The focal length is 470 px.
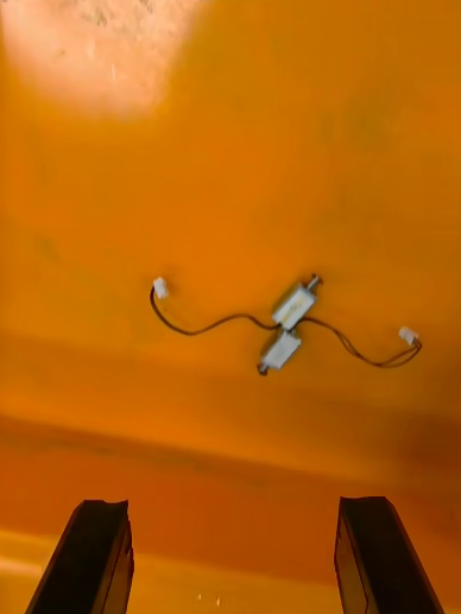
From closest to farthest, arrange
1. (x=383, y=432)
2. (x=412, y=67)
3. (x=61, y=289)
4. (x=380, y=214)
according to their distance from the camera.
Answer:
1. (x=412, y=67)
2. (x=380, y=214)
3. (x=61, y=289)
4. (x=383, y=432)

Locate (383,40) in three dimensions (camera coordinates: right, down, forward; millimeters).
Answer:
(60, -105, 179)

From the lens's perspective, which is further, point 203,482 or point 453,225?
point 203,482

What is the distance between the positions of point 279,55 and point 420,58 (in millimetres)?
56

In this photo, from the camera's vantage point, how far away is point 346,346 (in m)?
0.23

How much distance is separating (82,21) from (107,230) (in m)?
0.09

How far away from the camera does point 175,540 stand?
0.701 ft

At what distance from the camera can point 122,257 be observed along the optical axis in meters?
0.22

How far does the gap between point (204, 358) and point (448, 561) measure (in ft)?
0.52

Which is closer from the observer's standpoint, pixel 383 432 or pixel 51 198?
pixel 51 198

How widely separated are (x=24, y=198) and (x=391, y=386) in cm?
20.0

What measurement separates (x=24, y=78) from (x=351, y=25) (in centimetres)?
13.4

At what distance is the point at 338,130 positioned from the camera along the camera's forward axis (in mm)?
192

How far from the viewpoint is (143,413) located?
254 mm

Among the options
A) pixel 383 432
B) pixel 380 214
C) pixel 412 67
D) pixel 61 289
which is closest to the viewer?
pixel 412 67

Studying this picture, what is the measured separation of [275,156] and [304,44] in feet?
0.14

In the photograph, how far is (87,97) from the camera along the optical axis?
193mm

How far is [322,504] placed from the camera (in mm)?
251

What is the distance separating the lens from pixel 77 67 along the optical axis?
0.19 meters

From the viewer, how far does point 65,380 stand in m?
0.25

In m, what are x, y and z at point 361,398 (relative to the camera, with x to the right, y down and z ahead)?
(0.069, 0.048, 0.244)

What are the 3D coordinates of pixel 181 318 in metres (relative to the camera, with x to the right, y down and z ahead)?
(-0.024, 0.006, 0.231)

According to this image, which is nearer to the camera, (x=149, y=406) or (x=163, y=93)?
(x=163, y=93)
